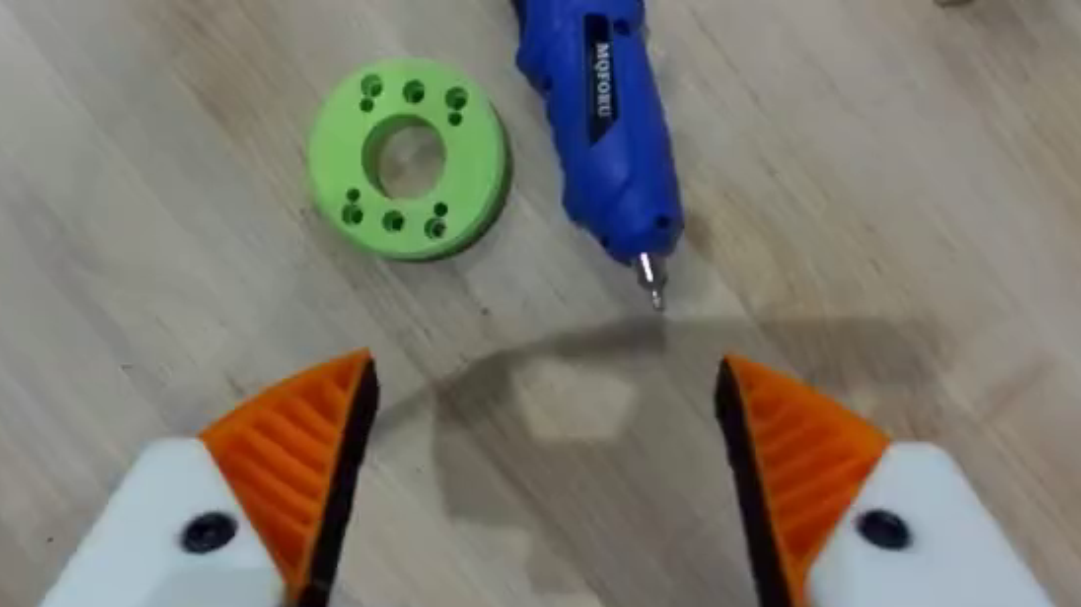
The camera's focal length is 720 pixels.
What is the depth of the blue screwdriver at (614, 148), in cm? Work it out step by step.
Real size ≈ 4.5 cm
Edges: (560, 159), (668, 138)
Apparent size = √((668 − 560)² + (159 − 138)²) = 110 px
Depth = focal length × real size ÷ apparent size = 720 × 4.5 ÷ 110 = 29.5 cm
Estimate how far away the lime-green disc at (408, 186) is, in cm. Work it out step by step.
Real size ≈ 8.7 cm
Edges: (408, 60), (408, 259)
Apparent size = 259 − 60 = 199 px
Depth = focal length × real size ÷ apparent size = 720 × 8.7 ÷ 199 = 31.5 cm
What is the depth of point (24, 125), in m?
0.35
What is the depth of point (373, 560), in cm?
34.8
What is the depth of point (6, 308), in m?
0.36
